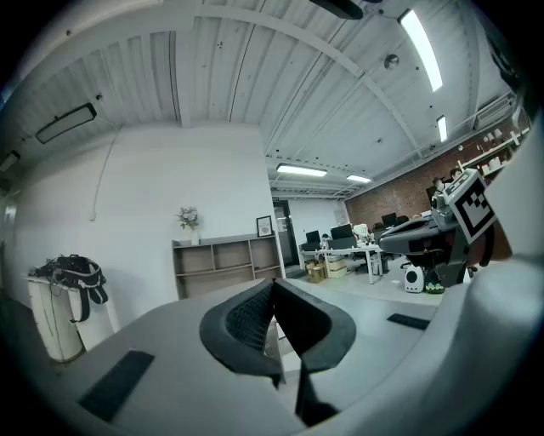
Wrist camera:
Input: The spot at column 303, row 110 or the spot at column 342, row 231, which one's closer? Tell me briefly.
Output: It looks like the spot at column 303, row 110 is nearer.
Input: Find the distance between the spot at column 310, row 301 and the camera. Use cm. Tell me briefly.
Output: Roughly 7 centimetres.
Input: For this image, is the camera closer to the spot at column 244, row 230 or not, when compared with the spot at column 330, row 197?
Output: yep
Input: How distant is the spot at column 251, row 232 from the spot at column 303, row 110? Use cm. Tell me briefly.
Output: That's roughly 208 centimetres.
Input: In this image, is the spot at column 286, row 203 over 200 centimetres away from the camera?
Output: yep
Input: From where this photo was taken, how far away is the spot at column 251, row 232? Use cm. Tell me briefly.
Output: About 129 centimetres from the camera.
